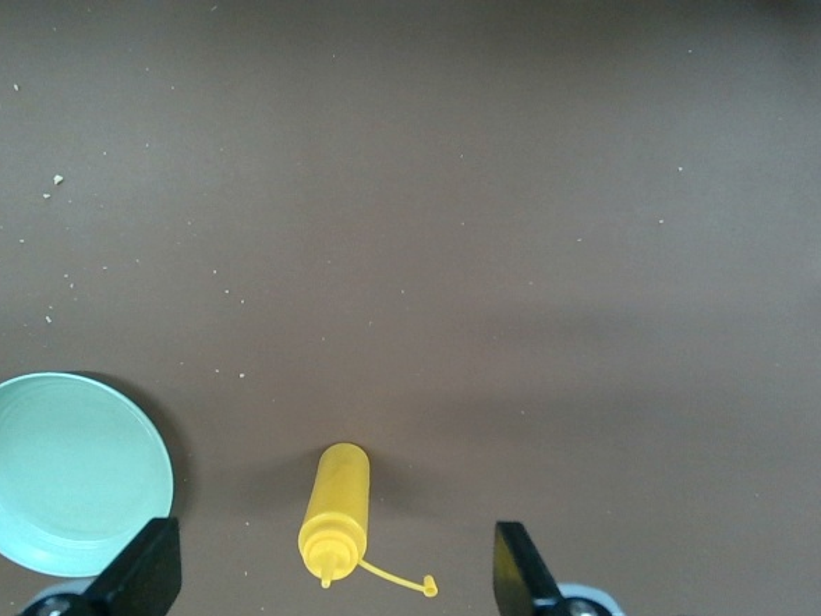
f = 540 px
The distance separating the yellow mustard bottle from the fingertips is twenty-one centimetres.
